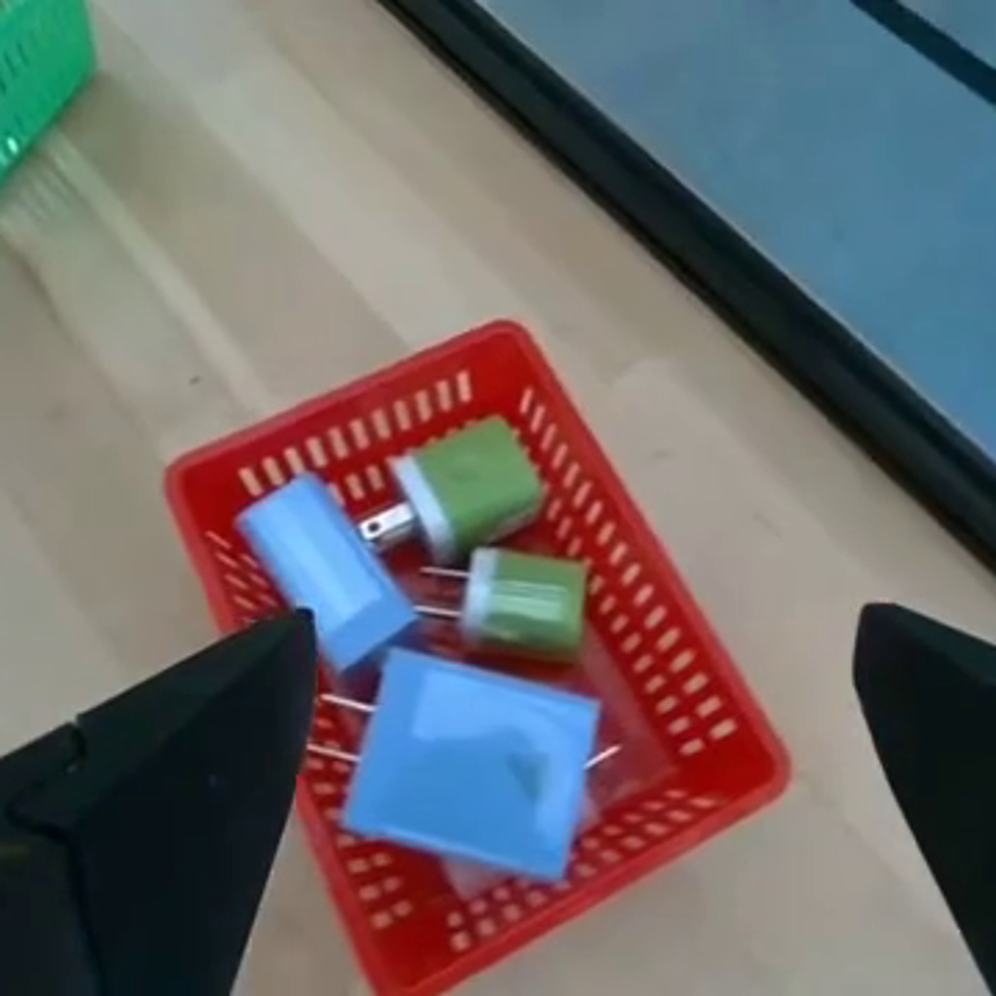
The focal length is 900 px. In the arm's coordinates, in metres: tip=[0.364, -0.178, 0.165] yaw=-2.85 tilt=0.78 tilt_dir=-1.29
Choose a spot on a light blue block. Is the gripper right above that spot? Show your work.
Light blue block: at (477, 737)
Going straight down, the gripper lands at: (554, 775)
Gap right in the image ≈ -0.019 m
Gap up in the image ≈ 0.009 m
Image right, in the arm's axes = (cos(yaw), sin(yaw)) = (cos(-2.85), sin(-2.85)) = (-0.958, -0.287)
Image up, in the arm's axes = (-sin(yaw), cos(yaw)) = (0.287, -0.958)
Move = gap right × image right + gap up × image up = -0.019 × (-0.958, -0.287) + 0.009 × (0.287, -0.958) = (0.021, -0.003) m
Goal = tip + move = (0.364, -0.178) + (0.021, -0.003) = (0.385, -0.181) m
Distance to move = √(0.021² + (-0.003)²) = 0.021 m
Lined up (within 0.02 m)? 0.021 ≥ 0.02, so no
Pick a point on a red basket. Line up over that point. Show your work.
Red basket: at (698, 770)
Going straight down, the gripper lands at: (554, 775)
Gap right in the image ≈ 0.043 m
Gap up in the image ≈ 0.006 m
Image right, in the arm's axes = (cos(yaw), sin(yaw)) = (cos(-2.85), sin(-2.85)) = (-0.958, -0.287)
Image up, in the arm's axes = (-sin(yaw), cos(yaw)) = (0.287, -0.958)
Move = gap right × image right + gap up × image up = 0.043 × (-0.958, -0.287) + 0.006 × (0.287, -0.958) = (-0.039, -0.018) m
Goal = tip + move = (0.364, -0.178) + (-0.039, -0.018) = (0.325, -0.196) m
Distance to move = √((-0.039)² + (-0.018)²) = 0.043 m
Lined up before the move (within 0.02 m)? 0.043 ≥ 0.02, so no
